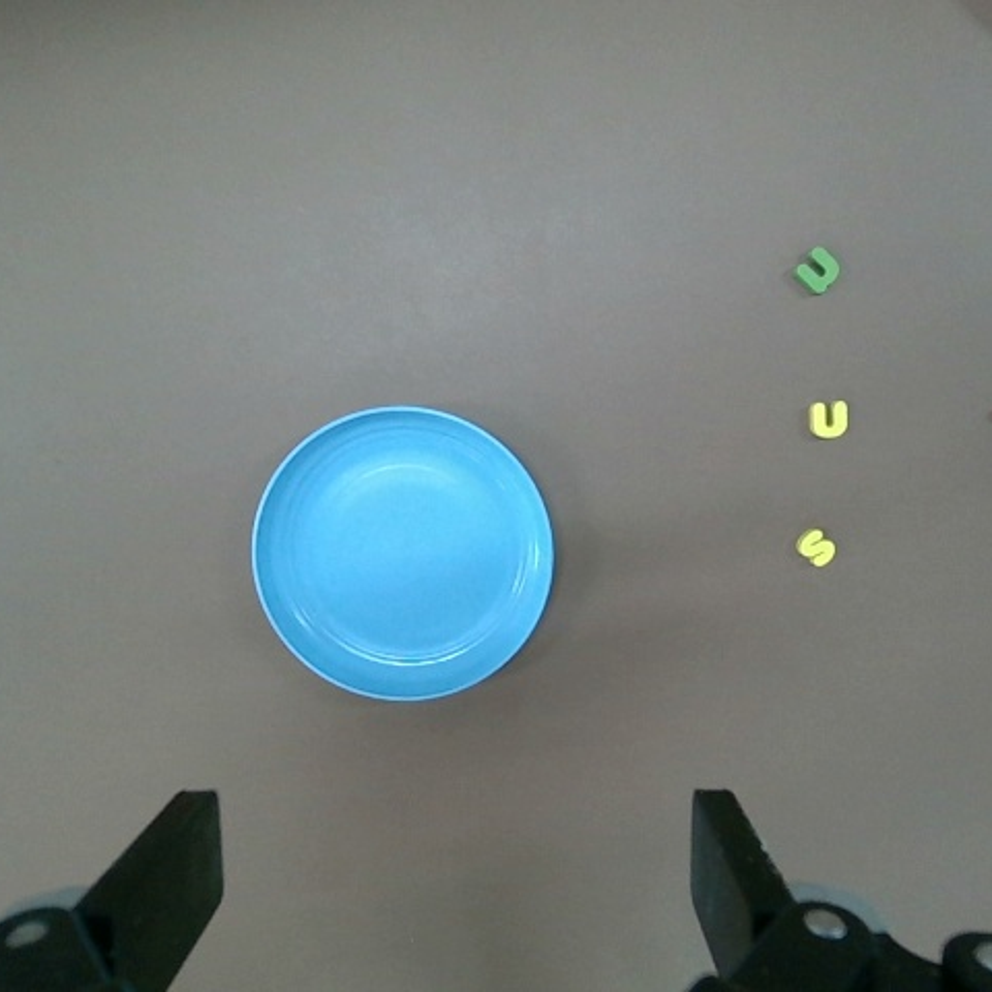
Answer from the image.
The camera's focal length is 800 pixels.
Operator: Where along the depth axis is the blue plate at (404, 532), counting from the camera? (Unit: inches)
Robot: About 21 inches.
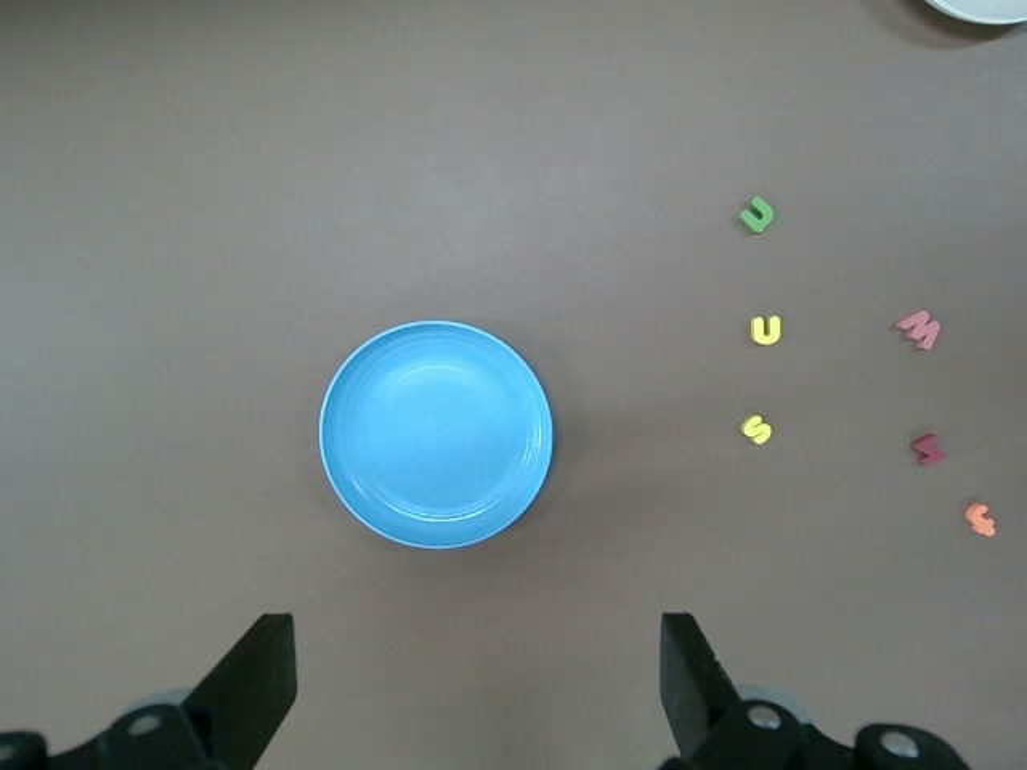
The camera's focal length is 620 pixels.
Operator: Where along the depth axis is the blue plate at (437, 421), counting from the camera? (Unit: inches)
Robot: About 21 inches.
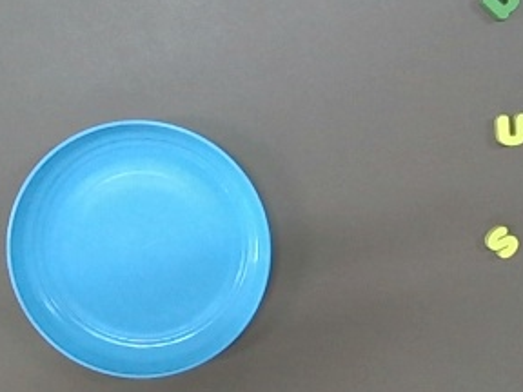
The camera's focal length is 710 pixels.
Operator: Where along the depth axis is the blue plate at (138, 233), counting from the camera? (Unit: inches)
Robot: About 21 inches.
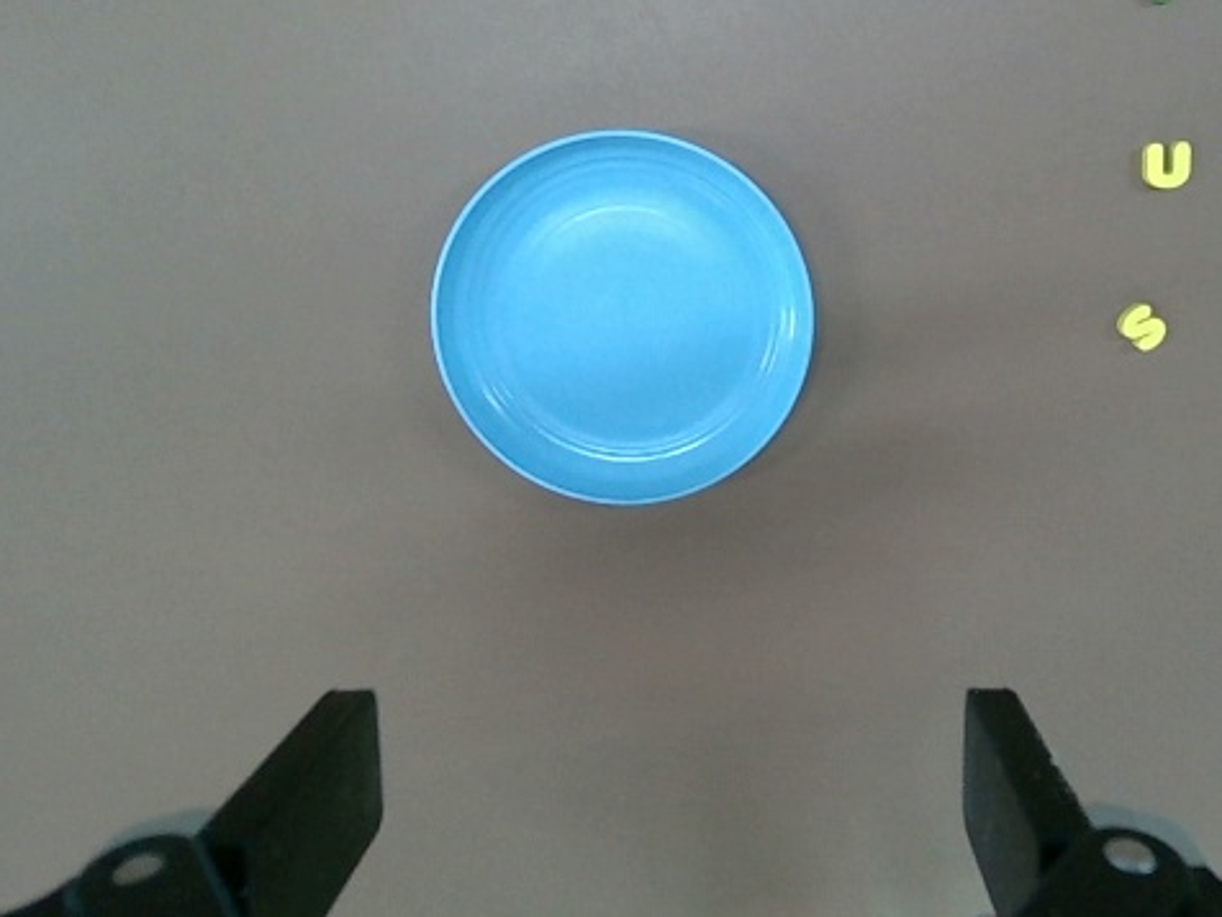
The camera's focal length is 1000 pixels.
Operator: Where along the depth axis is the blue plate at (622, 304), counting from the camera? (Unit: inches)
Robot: About 21 inches.
